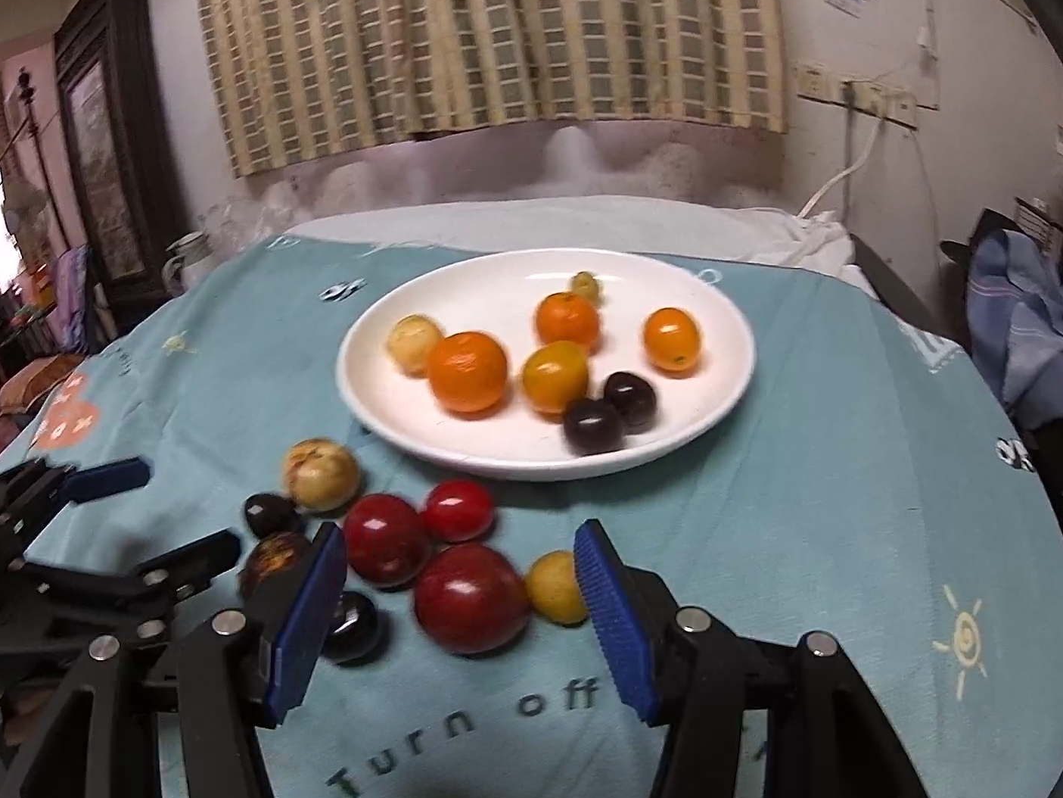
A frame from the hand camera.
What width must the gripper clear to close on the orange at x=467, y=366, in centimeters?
about 4.4 cm
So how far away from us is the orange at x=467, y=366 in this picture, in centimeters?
about 24.3 cm
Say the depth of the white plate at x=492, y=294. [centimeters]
about 36.7 cm
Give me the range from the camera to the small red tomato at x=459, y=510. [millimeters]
about 194 mm
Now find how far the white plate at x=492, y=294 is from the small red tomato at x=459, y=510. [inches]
about 8.7 in
